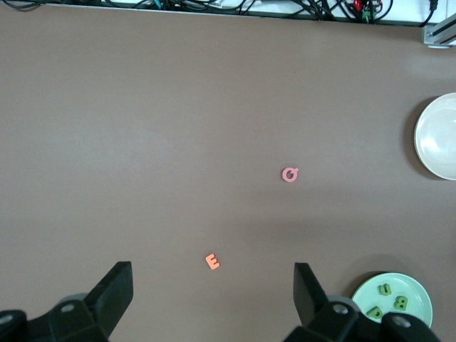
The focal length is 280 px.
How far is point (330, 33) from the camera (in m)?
0.626
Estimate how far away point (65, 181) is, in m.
0.601
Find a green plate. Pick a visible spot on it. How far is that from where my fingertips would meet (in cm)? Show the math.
Where the fingertips would meet: at (212, 278), depth ~ 16.4 cm
Green plate: at (420, 292), depth ~ 63.1 cm
Forward = object depth - fingertip depth = 63.1 - 16.4 = 46.7 cm
Right of the fingertips ~ 44.9 cm
Down from the fingertips ~ 21.1 cm
Straight-line distance = sqrt(forward**2 + right**2 + down**2) = sqrt(46.7**2 + 44.9**2 + 21.1**2) = 68.1 cm
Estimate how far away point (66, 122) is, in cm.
59.8
